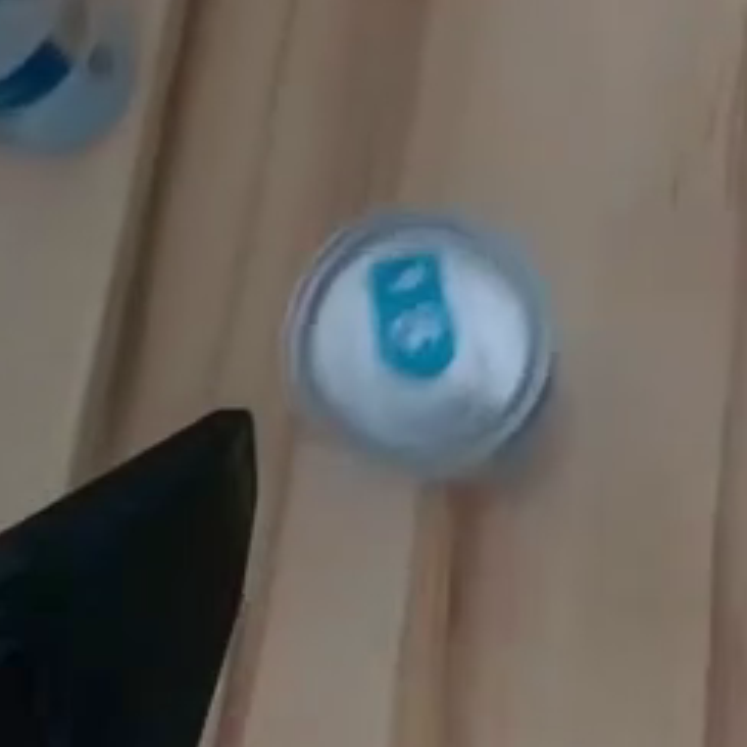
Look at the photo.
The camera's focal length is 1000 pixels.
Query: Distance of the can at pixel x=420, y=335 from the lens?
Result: 18.8 centimetres.
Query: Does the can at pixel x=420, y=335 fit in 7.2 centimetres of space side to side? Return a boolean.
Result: True
